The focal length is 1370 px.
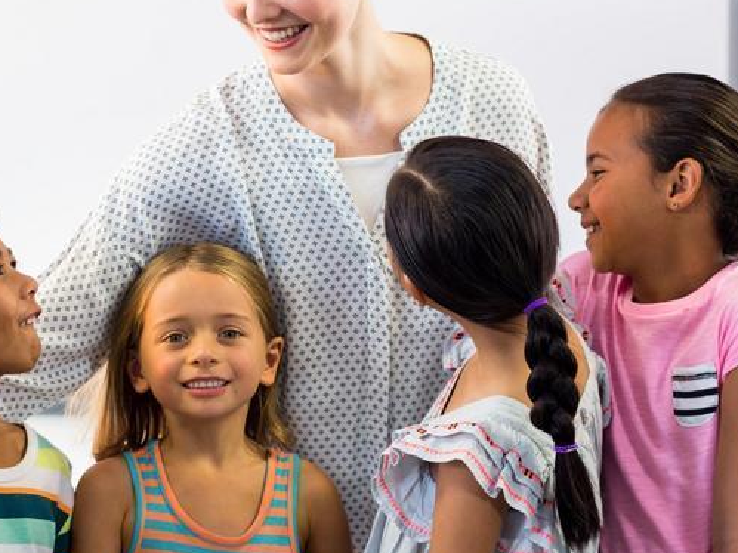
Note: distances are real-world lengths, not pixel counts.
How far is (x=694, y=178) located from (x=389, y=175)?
35 cm

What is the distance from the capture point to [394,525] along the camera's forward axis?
1.35 metres

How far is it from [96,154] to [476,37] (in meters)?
0.70

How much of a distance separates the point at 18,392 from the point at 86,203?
100cm

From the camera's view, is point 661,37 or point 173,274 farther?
point 661,37

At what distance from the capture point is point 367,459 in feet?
5.06

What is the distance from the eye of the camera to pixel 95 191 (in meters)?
2.42

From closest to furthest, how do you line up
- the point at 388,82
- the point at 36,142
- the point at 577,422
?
the point at 577,422, the point at 388,82, the point at 36,142

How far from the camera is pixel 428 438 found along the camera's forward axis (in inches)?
50.2

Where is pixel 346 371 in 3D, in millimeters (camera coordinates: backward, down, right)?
(-1543, 107, -25)

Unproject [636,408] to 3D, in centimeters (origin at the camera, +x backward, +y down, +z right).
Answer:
(-139, 13, 26)

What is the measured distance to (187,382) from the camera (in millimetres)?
1409

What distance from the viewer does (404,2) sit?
7.89 ft

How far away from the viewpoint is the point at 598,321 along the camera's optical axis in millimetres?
1465

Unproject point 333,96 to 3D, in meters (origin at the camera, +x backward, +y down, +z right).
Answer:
(-1.57, -0.21, -0.04)

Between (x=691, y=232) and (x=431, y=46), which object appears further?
(x=431, y=46)

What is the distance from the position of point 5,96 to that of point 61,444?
0.63m

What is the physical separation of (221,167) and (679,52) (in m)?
1.19

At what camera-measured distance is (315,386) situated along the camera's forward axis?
5.06 ft

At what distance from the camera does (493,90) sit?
5.23ft

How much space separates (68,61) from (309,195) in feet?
3.38

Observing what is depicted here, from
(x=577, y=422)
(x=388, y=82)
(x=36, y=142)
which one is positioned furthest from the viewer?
(x=36, y=142)
